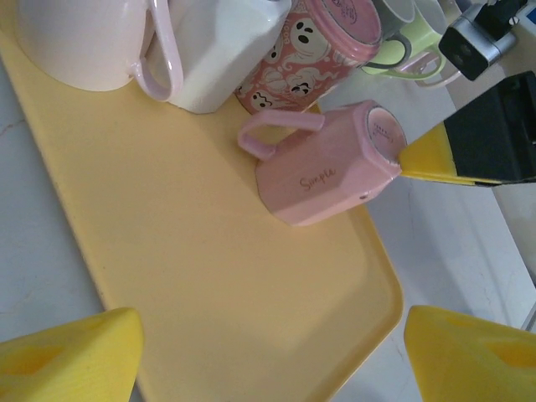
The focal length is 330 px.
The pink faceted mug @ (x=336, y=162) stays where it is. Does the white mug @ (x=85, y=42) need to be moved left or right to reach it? right
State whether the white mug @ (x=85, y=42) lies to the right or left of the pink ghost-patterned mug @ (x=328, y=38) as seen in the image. left
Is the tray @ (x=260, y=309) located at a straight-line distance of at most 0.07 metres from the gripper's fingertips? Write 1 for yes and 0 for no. 0
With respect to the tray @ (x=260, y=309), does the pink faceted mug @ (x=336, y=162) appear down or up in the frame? up
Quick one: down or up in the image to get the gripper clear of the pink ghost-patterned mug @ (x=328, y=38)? down
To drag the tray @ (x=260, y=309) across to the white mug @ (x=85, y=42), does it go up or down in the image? up
